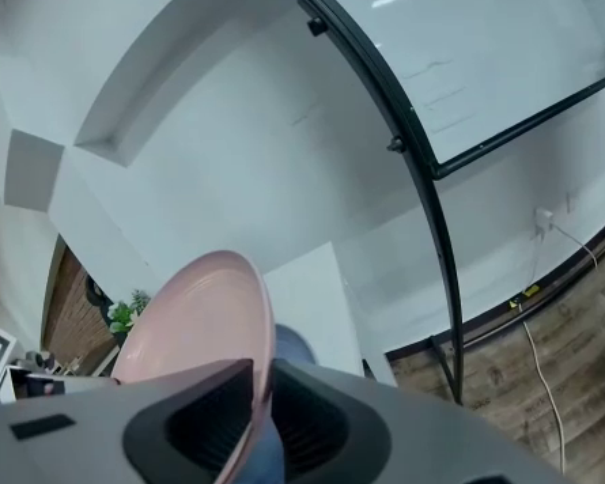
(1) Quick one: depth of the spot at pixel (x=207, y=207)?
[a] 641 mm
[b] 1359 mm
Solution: a
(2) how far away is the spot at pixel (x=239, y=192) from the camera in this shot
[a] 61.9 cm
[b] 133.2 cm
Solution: a
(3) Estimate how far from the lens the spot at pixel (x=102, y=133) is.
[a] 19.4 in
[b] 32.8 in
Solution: a
